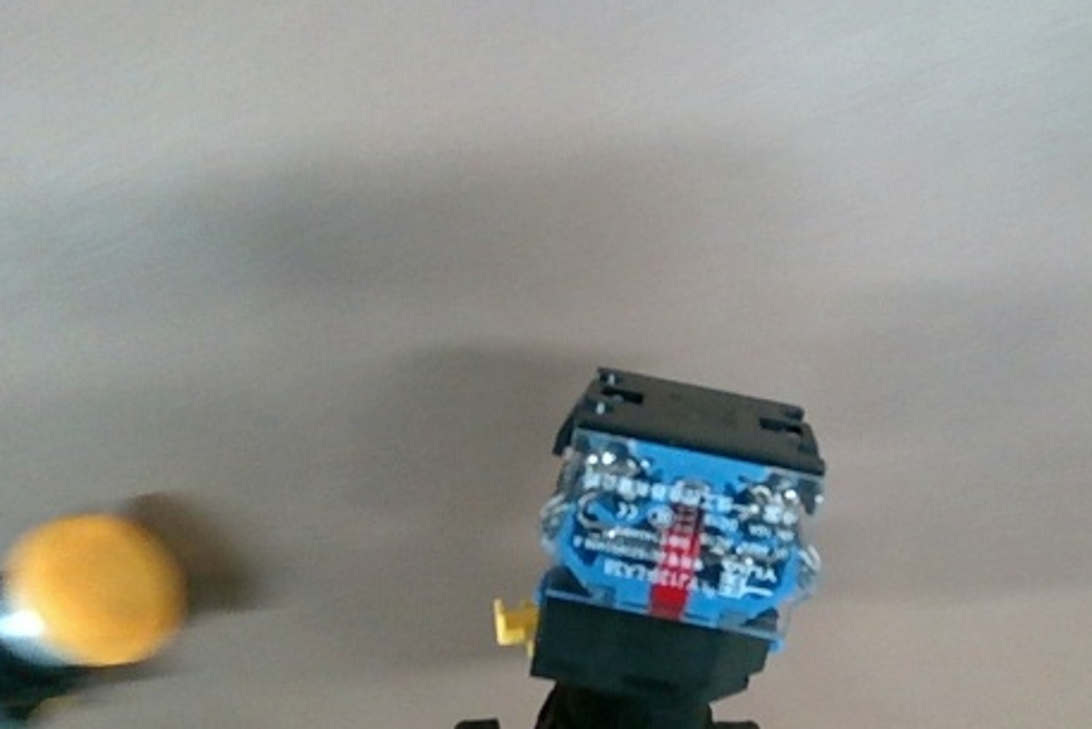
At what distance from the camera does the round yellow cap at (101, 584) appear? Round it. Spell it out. twenty-one centimetres
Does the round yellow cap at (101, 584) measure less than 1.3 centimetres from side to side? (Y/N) N
